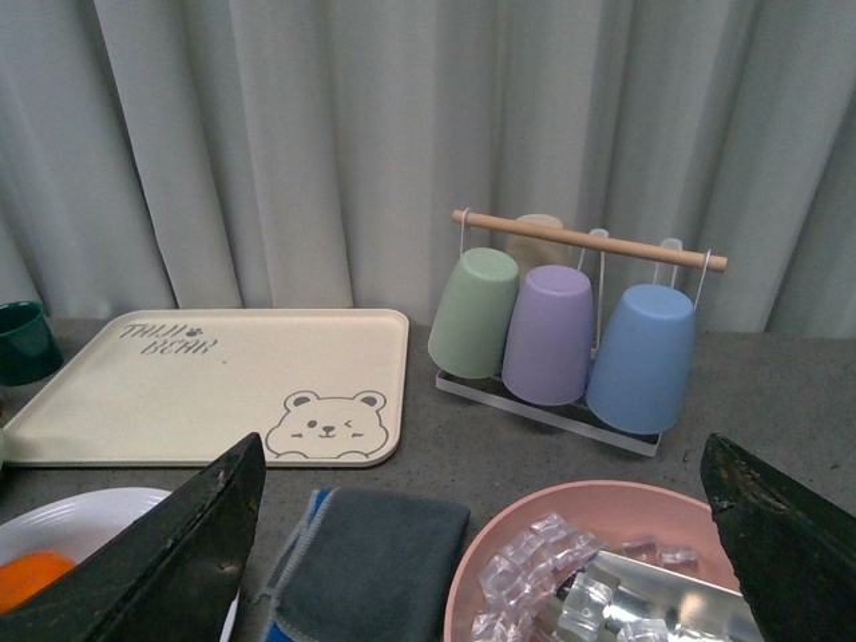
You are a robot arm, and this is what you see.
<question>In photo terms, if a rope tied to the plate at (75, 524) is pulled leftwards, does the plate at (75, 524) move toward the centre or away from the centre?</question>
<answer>Away from the centre.</answer>
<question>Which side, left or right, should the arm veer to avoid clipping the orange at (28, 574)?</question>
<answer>Right.</answer>
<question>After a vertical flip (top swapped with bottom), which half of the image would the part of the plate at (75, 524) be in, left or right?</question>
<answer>Left.</answer>
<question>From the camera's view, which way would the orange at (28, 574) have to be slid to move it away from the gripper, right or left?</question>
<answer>Left.</answer>
